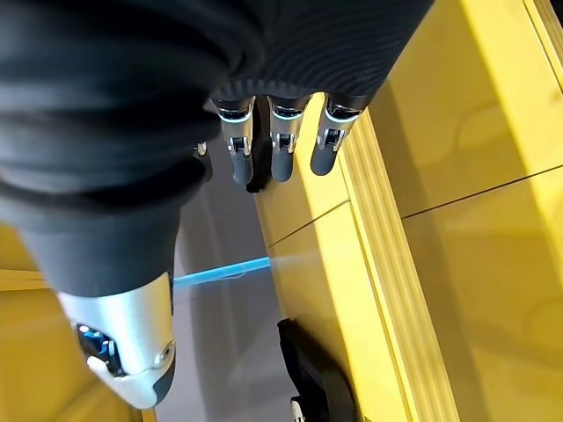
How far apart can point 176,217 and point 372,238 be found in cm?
18.2

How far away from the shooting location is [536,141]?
0.385 metres

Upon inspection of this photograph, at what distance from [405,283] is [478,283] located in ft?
1.480

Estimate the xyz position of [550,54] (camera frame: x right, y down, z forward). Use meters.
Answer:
(0.340, -0.205, 0.325)

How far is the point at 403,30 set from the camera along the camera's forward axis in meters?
0.067

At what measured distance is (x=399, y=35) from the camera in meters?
0.069

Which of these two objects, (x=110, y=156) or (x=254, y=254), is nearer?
(x=110, y=156)

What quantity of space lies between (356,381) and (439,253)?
463 mm

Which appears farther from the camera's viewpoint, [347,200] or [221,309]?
[221,309]

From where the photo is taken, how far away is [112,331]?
7.3cm

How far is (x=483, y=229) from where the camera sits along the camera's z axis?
505 millimetres

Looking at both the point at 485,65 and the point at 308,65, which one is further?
the point at 485,65

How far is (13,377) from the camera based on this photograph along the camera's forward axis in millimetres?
260

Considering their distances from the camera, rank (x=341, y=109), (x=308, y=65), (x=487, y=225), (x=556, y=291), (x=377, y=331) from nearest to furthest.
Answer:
(x=308, y=65) → (x=341, y=109) → (x=377, y=331) → (x=556, y=291) → (x=487, y=225)

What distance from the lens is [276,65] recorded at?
7.3 centimetres

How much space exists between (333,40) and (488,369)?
75.2cm

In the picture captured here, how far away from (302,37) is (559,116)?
1.555 feet

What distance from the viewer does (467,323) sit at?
1.954 ft

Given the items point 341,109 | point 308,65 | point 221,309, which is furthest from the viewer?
point 221,309

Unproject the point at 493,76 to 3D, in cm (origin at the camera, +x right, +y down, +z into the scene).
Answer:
(33.9, -22.3, 41.4)

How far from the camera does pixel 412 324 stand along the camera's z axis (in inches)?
8.43

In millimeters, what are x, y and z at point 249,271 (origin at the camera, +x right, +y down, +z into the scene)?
(-63, 160, 940)

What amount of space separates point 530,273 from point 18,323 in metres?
0.691
